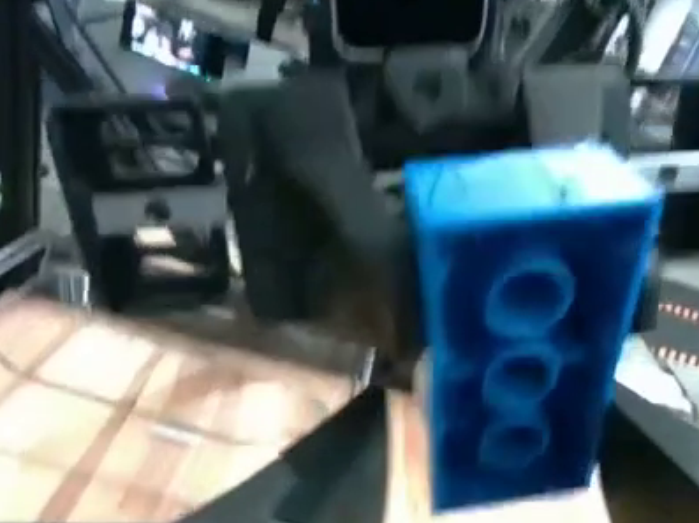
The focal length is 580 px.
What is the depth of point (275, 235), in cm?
13.8
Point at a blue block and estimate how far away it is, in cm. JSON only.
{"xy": [534, 220], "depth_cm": 7.2}
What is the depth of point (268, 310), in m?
0.146
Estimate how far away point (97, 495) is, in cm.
37.5
